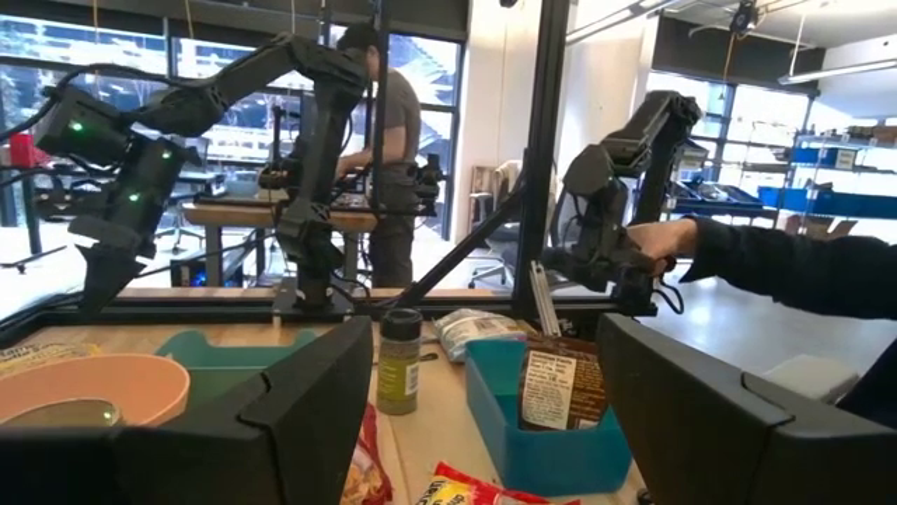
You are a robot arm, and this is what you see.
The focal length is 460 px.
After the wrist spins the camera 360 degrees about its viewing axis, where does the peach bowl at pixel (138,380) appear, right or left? Left
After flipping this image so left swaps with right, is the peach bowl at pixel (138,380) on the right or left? Right
